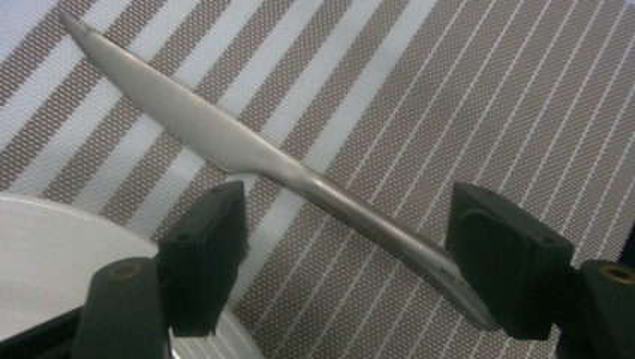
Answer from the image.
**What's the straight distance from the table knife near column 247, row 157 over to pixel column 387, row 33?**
96 mm

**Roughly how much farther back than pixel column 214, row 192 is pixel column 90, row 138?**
53 mm

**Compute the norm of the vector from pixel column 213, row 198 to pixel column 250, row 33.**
105 mm

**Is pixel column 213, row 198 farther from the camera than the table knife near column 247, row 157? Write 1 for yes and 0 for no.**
0

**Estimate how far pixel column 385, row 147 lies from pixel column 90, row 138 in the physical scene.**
135 mm

